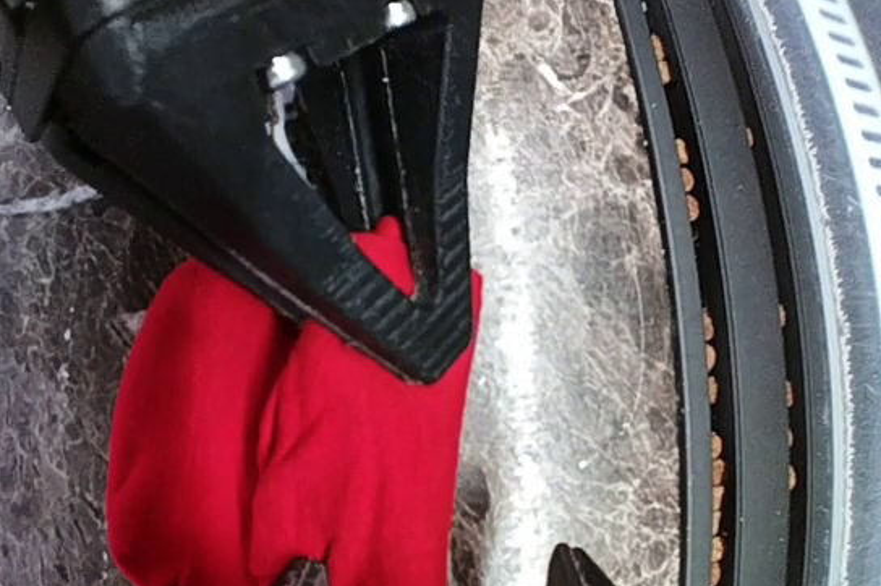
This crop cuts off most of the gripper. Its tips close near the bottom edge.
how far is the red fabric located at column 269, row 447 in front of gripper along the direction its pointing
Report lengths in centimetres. 1.3 cm.
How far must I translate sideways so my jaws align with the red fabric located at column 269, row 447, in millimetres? Left: 30 mm.
